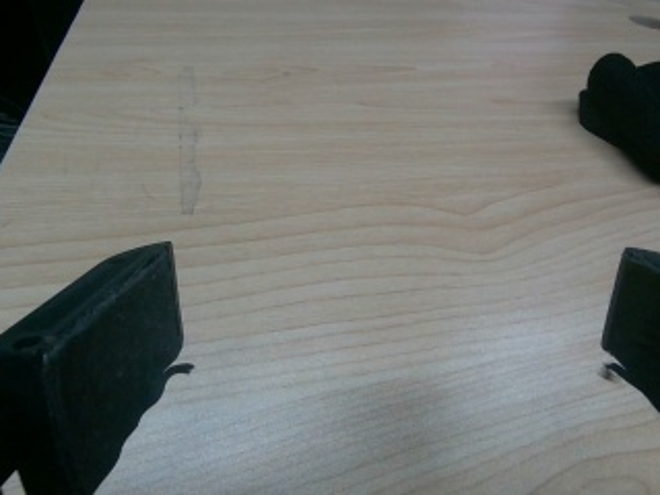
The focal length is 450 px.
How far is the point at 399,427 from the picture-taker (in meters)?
0.13

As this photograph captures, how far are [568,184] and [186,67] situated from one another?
246 millimetres

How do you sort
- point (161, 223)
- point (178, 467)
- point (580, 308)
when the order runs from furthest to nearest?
point (161, 223), point (580, 308), point (178, 467)

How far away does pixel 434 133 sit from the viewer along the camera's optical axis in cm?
25.6

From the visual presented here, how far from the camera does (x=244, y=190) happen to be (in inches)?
8.09

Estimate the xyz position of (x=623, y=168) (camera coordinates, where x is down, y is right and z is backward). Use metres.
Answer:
(-0.044, 0.164, -0.241)

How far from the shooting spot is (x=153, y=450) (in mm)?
121

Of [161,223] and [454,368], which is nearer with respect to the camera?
[454,368]

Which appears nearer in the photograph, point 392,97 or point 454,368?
point 454,368

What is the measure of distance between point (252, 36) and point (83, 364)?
1.127 ft

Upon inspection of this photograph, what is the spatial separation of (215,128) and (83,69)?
0.12m

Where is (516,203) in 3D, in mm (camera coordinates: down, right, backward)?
(-21, 90, -211)

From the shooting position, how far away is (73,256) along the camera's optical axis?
0.17m

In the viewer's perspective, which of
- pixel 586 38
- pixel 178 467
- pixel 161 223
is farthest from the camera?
pixel 586 38

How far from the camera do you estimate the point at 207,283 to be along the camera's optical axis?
16.4 cm

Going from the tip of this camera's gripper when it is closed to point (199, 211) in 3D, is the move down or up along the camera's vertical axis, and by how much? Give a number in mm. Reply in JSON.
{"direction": "up", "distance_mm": 23}

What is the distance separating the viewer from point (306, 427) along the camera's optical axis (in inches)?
5.02

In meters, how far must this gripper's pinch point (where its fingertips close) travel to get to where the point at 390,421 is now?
0.05

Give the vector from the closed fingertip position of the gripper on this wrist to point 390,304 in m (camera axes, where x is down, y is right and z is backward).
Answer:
(0.013, 0.007, -0.049)

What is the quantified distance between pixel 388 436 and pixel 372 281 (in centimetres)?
5.9

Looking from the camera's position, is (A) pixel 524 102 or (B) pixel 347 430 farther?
(A) pixel 524 102

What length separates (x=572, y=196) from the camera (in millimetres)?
217

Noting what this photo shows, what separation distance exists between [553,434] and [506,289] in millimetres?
57

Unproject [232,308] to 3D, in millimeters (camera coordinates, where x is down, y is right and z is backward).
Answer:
(21, -34, -157)

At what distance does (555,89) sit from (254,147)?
0.744ft

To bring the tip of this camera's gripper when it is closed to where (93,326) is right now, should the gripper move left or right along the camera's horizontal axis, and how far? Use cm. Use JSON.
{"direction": "left", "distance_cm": 4.8}

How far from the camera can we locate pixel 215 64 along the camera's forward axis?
307 millimetres
